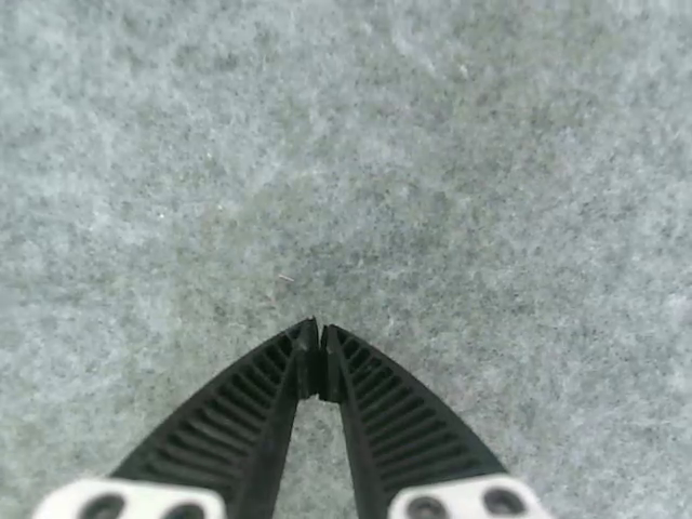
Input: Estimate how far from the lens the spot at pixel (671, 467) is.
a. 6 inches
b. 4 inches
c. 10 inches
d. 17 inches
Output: a.
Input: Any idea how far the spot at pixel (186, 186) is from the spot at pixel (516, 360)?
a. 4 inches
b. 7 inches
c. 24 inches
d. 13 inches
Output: a.
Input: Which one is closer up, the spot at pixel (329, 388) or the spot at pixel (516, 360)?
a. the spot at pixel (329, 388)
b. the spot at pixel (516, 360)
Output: a.
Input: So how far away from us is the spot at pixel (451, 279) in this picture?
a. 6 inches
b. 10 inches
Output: a.
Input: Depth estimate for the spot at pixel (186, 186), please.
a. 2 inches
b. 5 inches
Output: b.
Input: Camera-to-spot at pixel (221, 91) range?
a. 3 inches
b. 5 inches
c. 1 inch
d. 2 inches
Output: b.
